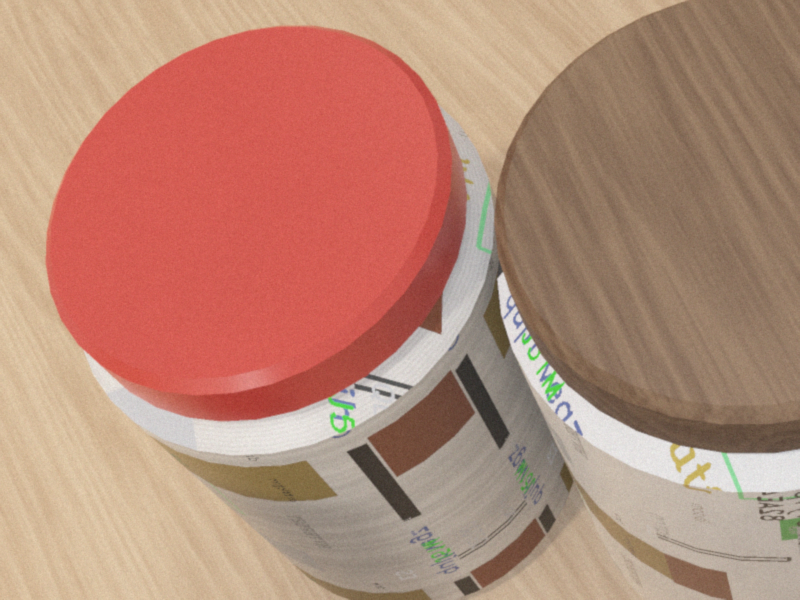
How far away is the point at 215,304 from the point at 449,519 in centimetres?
7.8

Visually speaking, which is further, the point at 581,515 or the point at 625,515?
the point at 581,515

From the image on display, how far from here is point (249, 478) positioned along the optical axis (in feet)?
0.80

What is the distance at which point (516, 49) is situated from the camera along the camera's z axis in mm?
391

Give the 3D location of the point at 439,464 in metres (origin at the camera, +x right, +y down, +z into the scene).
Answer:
(0.007, 0.031, 0.256)

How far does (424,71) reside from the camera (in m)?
0.40

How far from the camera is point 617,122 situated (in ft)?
0.71

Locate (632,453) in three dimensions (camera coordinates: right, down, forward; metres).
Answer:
(0.036, 0.024, 0.210)

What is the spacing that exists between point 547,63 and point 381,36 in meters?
0.05

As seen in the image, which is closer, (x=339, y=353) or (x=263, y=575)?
(x=339, y=353)

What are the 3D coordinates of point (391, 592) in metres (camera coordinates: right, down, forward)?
(-0.002, 0.066, 0.303)

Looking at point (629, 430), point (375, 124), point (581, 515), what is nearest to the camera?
point (629, 430)

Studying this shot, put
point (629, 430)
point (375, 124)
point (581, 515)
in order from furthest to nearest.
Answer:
point (581, 515) → point (375, 124) → point (629, 430)

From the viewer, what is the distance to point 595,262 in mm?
207

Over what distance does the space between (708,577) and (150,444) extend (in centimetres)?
16.8

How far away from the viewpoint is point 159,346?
0.23 metres

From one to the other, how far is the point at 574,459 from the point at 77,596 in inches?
6.45

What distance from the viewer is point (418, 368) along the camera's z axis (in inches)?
9.10

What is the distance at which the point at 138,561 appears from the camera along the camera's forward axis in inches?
13.62

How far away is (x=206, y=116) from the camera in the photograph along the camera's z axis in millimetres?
247

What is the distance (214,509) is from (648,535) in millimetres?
140

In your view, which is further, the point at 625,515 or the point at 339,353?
the point at 625,515

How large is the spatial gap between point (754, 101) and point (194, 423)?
0.11 metres
